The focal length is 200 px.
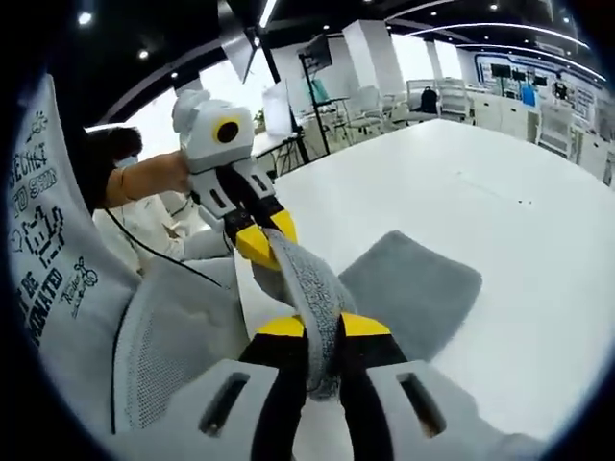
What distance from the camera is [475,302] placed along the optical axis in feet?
0.65

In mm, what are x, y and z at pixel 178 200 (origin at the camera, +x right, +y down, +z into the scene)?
(-2783, -466, 3331)

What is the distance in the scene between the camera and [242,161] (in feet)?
0.71

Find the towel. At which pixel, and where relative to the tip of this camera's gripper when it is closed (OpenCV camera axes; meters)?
(413, 293), offset (0.120, 0.041, 0.119)

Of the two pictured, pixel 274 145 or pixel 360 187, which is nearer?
pixel 360 187

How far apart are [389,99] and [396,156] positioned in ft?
11.41

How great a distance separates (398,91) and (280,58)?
9.250ft

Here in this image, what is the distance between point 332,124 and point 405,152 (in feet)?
6.26

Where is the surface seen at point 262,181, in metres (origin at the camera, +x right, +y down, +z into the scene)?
(-0.060, -0.045, 0.213)

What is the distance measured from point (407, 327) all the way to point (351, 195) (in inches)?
14.05

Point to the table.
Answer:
(500, 193)

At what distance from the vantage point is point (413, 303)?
0.23 m

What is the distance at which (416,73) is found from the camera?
386.7cm

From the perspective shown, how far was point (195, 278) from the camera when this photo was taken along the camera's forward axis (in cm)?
28.8

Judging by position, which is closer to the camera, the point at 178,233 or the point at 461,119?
the point at 178,233

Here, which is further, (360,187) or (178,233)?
(178,233)

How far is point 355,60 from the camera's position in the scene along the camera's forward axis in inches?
136.94

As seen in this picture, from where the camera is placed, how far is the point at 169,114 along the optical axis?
315.3cm

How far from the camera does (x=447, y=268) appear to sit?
25.4cm
